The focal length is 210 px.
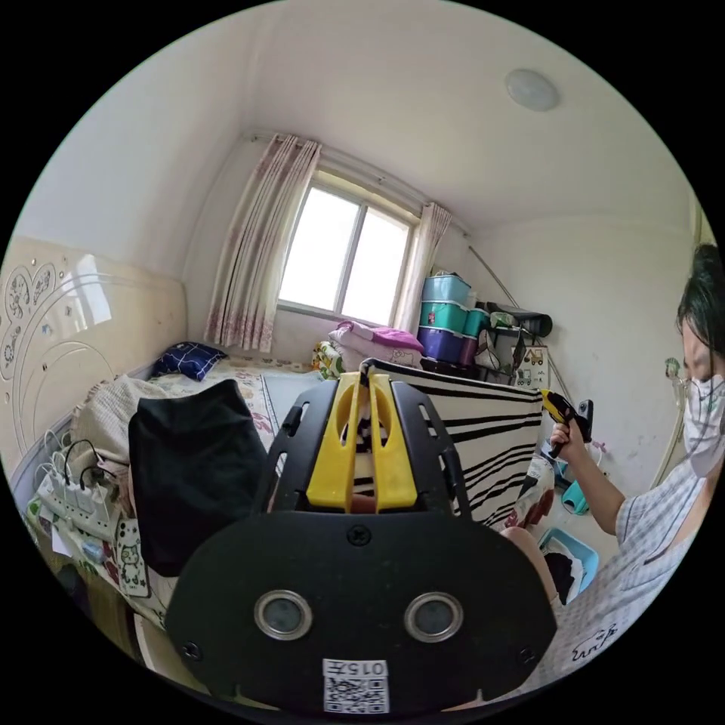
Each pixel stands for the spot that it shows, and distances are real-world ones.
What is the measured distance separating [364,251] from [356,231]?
10.61 inches

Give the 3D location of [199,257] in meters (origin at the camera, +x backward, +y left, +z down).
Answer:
(-1.501, 1.577, -1.066)

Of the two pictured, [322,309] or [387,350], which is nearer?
[387,350]

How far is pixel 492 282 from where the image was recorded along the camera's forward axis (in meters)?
2.491

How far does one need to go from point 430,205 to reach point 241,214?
227.0 cm

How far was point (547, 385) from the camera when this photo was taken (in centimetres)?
187.8

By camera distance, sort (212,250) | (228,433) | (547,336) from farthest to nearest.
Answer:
1. (547,336)
2. (212,250)
3. (228,433)

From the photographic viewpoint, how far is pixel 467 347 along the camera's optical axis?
2.353m

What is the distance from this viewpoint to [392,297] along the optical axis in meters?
2.710

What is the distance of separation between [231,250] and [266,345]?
1.003 m

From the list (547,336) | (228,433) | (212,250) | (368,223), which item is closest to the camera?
(228,433)

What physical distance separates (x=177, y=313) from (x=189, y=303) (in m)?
0.281

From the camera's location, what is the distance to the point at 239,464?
394mm

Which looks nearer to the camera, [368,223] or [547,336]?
[547,336]

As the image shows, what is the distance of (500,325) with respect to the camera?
2.095 meters

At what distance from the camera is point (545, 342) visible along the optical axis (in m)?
1.937

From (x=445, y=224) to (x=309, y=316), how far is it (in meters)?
2.207

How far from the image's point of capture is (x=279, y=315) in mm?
2017

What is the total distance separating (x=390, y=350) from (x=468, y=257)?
7.543 ft

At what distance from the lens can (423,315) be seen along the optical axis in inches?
99.14

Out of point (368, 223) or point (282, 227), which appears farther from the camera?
point (368, 223)

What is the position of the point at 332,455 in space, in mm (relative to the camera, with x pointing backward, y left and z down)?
(-74, 12, 31)

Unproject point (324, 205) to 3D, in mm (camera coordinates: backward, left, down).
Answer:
(-1992, 460, -1884)
